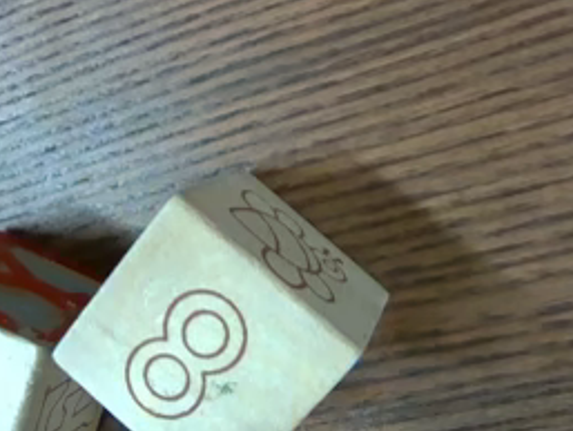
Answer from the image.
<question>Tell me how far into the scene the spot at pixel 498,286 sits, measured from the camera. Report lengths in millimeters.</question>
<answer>110 mm</answer>
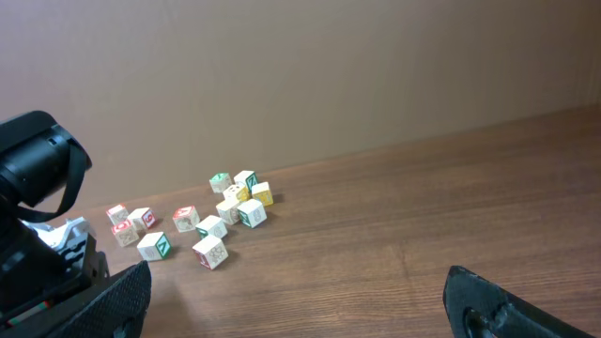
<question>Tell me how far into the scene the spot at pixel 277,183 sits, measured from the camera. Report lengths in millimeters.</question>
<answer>582 mm</answer>
